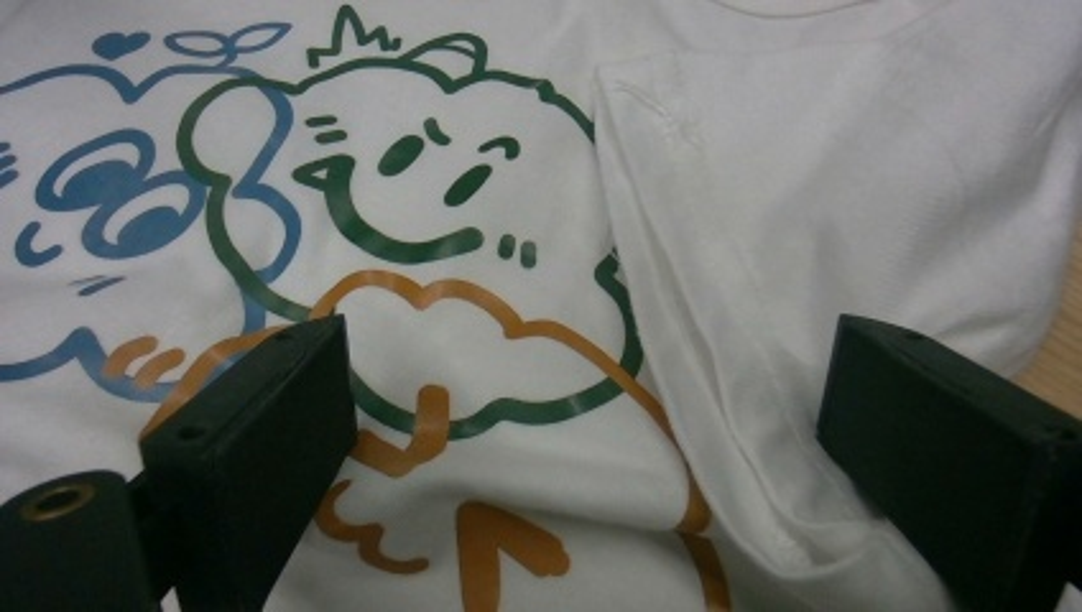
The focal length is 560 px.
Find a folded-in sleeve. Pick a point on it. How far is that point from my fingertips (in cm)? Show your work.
Where the fingertips would meet: pixel (583, 337), depth ≈ 11.2 cm
Folded-in sleeve: pixel (715, 383), depth ≈ 8.9 cm
Ahead = object depth - fingertip depth = 8.9 - 11.2 = -2.3 cm
Right of the fingertips ≈ 1.9 cm
Down from the fingertips ≈ 0.6 cm
Distance = √(ahead² + right² + down²) = √((-2.3)² + 1.9² + 0.6²) = 3.0 cm
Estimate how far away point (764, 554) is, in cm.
7.7
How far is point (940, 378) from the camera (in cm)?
6.8
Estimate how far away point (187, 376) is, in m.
0.092
